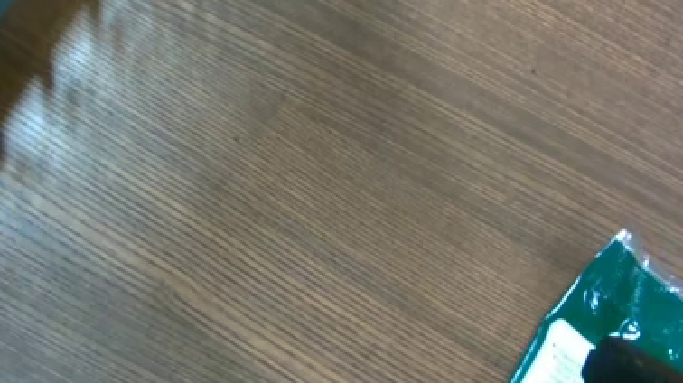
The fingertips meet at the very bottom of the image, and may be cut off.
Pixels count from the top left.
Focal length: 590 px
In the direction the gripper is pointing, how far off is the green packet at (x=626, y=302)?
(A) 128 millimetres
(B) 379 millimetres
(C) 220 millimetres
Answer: A
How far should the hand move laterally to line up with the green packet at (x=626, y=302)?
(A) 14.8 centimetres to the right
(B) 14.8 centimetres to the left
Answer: A
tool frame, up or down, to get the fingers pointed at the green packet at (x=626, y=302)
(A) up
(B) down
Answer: B
